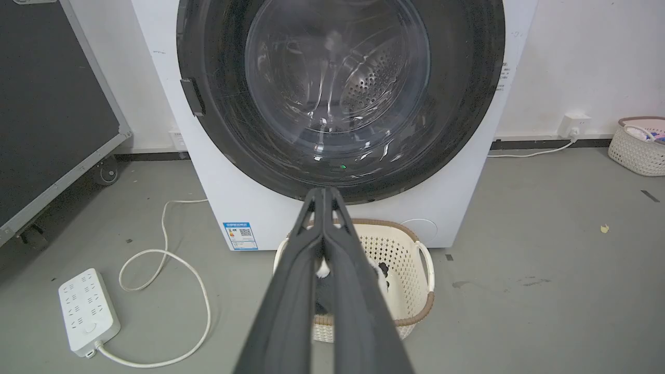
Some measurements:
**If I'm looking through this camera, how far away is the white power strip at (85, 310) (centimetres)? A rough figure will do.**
58cm

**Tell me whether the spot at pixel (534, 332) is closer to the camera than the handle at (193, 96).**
no

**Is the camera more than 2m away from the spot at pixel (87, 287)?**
no

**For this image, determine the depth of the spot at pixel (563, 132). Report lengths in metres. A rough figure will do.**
1.02m

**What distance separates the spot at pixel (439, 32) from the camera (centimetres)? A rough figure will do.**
35cm

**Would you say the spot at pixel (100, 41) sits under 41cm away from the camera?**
no

